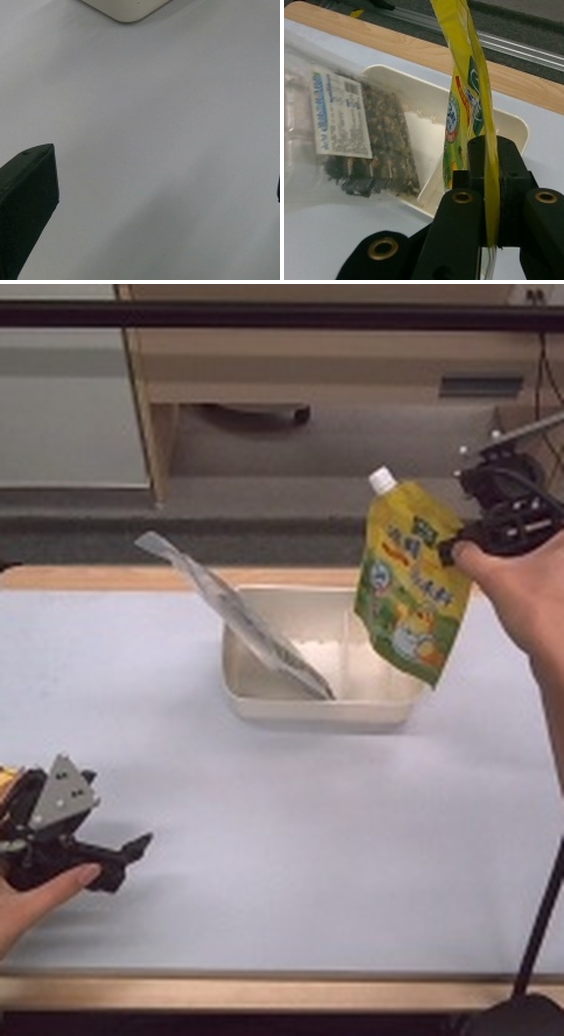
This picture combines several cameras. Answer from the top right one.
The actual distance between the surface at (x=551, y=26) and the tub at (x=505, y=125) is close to 46.2 inches.
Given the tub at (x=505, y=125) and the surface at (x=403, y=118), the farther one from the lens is the surface at (x=403, y=118).
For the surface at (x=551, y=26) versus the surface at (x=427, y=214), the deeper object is the surface at (x=551, y=26).
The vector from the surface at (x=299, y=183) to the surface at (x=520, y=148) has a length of 8.6 inches.
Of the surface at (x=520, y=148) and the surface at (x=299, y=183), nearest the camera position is the surface at (x=299, y=183).
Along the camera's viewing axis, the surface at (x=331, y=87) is 11.0 inches out.
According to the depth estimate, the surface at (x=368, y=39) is 20.8 inches from the camera.
